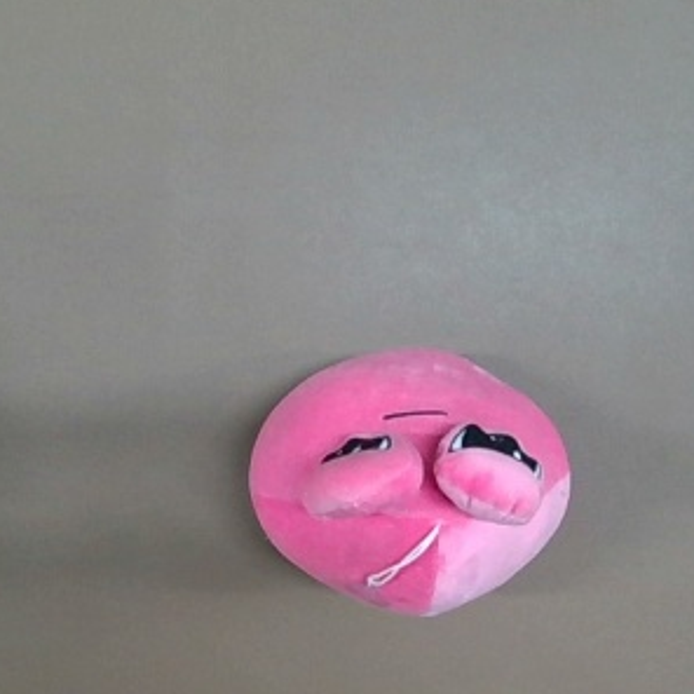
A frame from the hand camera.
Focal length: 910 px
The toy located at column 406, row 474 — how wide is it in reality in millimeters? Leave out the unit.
167
